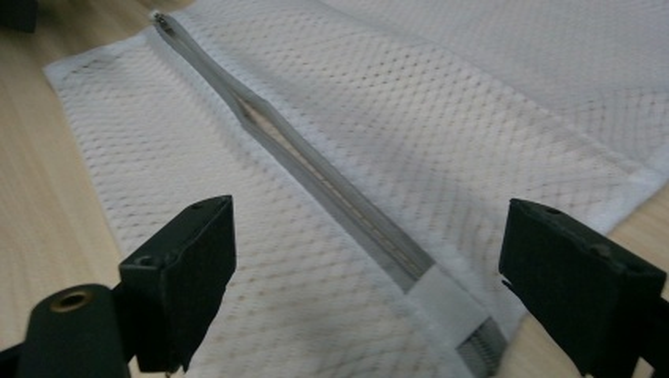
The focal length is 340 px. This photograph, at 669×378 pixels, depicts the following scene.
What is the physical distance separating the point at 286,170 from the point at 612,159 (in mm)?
153

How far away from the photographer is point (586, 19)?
227 millimetres

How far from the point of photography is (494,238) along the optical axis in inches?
5.46

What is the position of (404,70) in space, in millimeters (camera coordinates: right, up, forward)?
(42, 71, 200)

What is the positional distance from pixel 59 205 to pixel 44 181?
2.0cm

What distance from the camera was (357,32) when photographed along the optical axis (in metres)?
0.223

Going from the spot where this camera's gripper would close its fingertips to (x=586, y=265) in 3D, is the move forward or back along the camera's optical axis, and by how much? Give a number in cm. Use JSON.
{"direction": "back", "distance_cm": 4.3}

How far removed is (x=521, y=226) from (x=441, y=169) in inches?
2.94

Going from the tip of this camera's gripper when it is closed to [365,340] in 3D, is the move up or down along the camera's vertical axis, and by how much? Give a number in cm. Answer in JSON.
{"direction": "down", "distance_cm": 4.4}

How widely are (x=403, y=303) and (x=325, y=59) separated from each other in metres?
0.152

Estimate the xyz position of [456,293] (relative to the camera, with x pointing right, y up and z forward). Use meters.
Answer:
(0.046, -0.038, 0.126)

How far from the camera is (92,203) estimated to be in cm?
15.9

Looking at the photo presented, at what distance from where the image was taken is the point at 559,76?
19.5 cm

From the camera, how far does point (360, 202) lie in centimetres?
15.0

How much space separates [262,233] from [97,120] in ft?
0.417

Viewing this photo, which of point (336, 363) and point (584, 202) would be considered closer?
point (336, 363)

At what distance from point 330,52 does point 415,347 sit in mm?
172

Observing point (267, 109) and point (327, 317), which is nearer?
point (327, 317)

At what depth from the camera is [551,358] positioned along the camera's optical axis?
0.371 ft

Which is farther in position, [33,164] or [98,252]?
[33,164]

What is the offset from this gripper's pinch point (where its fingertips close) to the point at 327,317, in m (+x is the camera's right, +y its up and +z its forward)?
(-0.011, -0.038, 0.012)

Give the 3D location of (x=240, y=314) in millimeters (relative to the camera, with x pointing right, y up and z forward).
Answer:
(-34, -46, 126)

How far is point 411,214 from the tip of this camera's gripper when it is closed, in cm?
4.2

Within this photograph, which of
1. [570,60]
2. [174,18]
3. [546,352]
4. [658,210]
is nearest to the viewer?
[546,352]

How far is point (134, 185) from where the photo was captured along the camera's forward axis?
0.164 meters

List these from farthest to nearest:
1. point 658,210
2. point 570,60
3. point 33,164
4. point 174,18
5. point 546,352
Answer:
1. point 174,18
2. point 570,60
3. point 33,164
4. point 658,210
5. point 546,352

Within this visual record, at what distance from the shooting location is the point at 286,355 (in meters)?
0.117
